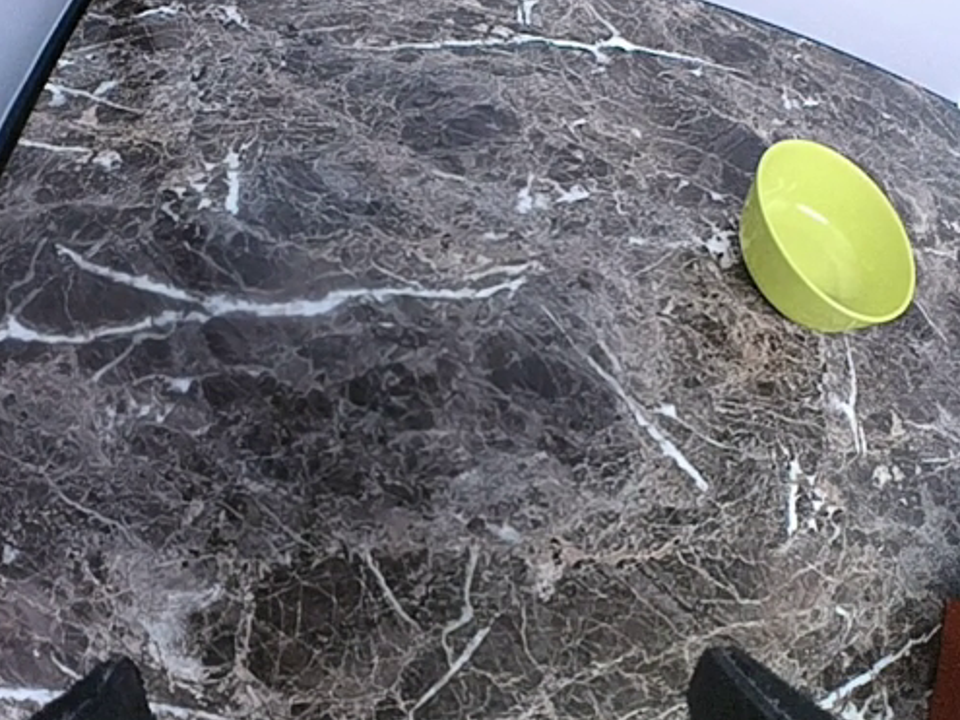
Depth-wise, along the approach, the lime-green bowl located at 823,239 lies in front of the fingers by 28 cm.
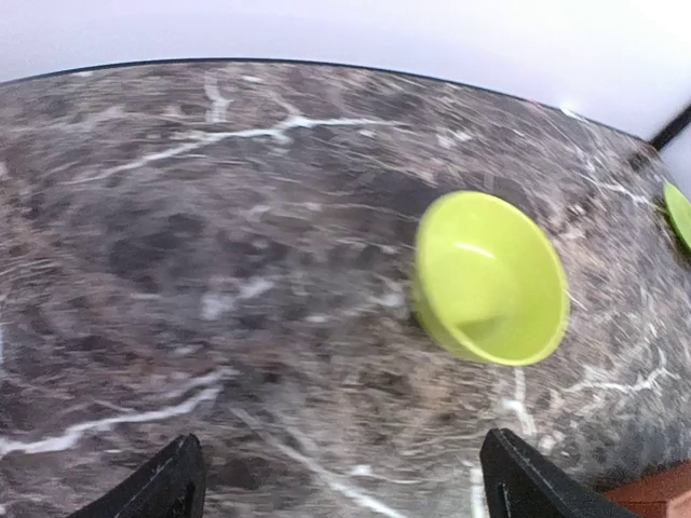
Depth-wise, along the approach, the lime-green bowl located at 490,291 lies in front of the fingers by 16 cm.
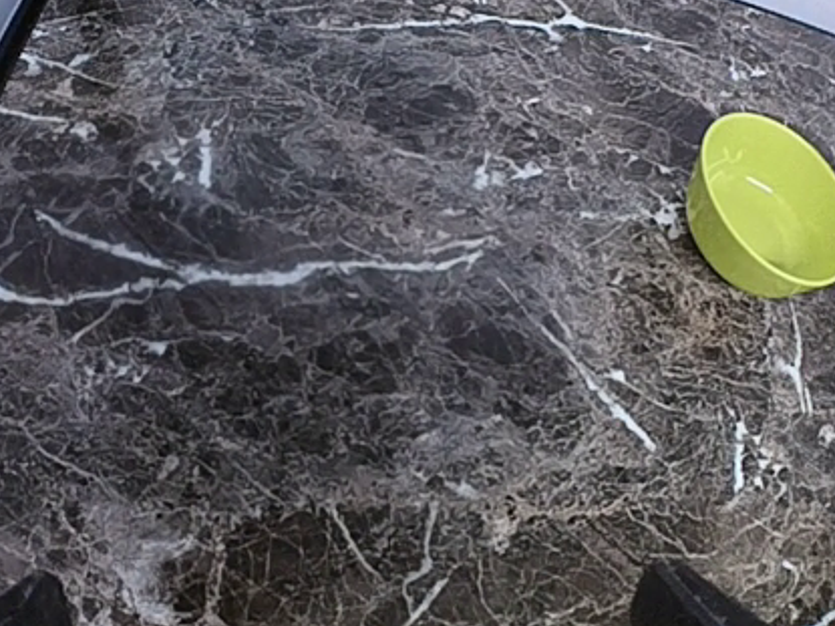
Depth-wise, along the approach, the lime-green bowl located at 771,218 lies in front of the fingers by 28 cm.
